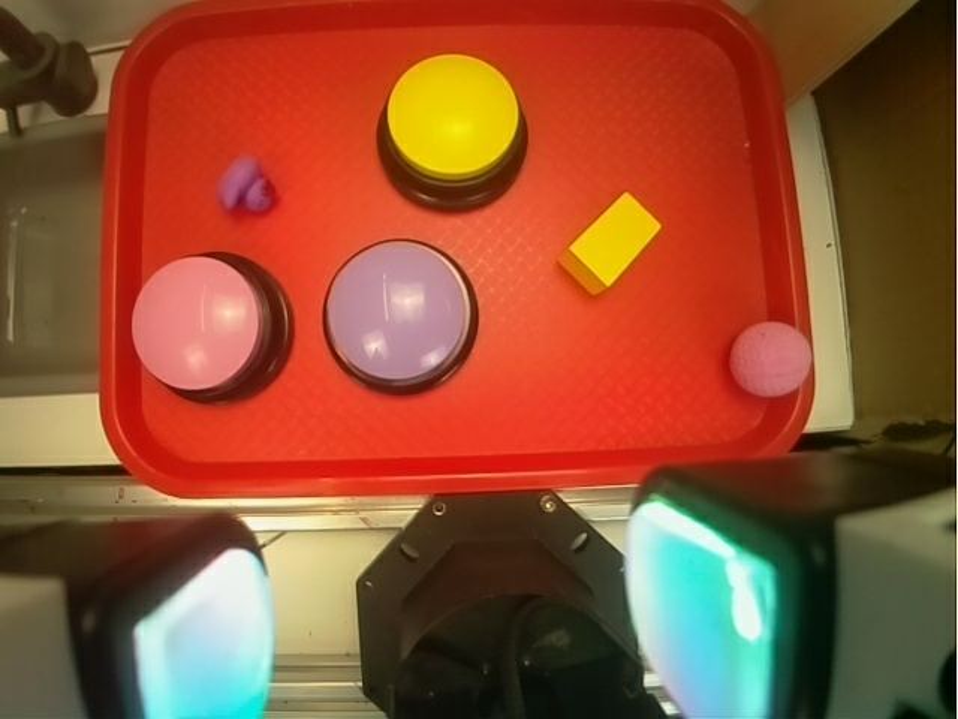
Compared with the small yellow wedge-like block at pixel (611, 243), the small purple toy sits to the left in the photo.
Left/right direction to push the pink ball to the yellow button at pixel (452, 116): left.
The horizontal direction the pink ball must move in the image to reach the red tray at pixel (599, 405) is left.
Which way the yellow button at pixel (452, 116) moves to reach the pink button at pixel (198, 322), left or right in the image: left.
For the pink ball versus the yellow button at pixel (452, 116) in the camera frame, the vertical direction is down.
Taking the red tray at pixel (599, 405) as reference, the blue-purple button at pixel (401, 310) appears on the left side in the photo.
